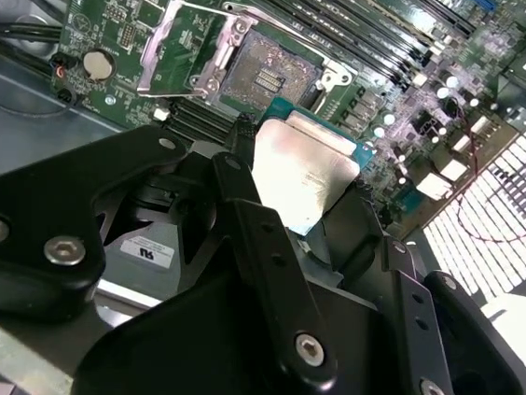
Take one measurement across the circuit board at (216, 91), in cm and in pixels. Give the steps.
Actual size ≈ 32.7 cm
Edge pixels: (58, 91), (496, 91)
Apparent size = 496 - 58 = 438 px
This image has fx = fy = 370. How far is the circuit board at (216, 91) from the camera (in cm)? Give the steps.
Distance = focal length · actual size / apparent size = 370 · 32.7 / 438 = 27.6 cm
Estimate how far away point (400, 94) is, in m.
0.275
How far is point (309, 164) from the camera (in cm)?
14.4
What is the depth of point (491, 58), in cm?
25.9
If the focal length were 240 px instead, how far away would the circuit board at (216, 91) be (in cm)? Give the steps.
Distance = focal length · actual size / apparent size = 240 · 32.7 / 438 = 17.9 cm
